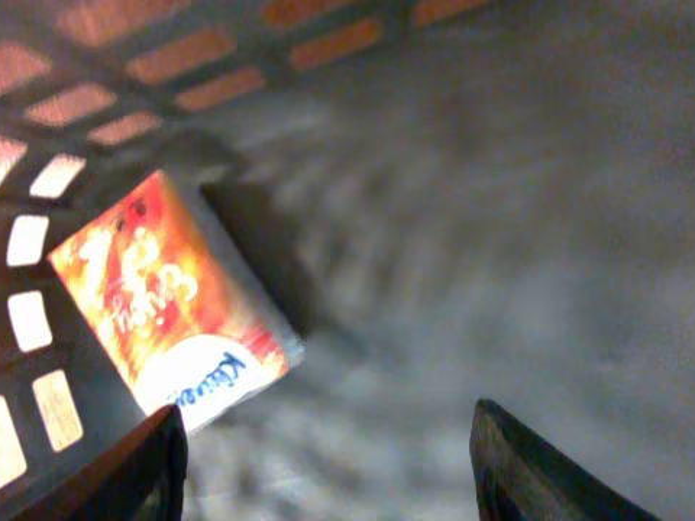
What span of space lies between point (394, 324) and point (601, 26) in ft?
0.454

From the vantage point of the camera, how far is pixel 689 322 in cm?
17.9

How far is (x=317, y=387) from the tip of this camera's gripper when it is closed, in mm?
113

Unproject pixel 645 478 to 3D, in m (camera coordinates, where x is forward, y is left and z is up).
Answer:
(0.186, -0.116, -0.085)

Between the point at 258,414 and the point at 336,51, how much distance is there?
0.160 m

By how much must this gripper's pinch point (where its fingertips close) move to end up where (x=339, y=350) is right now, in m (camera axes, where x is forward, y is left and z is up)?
(0.107, 0.000, -0.005)

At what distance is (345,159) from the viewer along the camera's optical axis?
19.7 centimetres

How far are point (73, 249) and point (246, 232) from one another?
0.073 metres

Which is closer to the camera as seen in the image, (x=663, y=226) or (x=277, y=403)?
(x=663, y=226)

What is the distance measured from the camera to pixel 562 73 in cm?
18.1

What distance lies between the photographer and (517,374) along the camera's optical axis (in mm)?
191

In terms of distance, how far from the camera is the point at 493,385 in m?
0.193

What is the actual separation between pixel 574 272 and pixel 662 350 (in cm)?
4.4

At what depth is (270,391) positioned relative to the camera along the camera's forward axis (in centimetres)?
20.9

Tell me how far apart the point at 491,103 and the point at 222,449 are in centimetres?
19.0

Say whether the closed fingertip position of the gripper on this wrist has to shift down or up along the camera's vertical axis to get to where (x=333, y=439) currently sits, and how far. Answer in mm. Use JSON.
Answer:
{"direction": "down", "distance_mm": 44}

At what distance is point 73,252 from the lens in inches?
7.61

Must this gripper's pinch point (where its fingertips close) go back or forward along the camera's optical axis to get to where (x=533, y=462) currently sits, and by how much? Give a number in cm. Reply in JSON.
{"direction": "back", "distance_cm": 2.6}

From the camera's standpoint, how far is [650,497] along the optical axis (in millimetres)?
186

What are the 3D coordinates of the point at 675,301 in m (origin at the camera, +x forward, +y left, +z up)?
(0.179, -0.123, -0.016)

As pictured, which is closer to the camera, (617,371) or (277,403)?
(617,371)

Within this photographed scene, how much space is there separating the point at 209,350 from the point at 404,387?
8.2 cm

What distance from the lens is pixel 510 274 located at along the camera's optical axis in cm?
18.9

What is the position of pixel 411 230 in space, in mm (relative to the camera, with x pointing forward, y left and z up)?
(194, -26, 12)
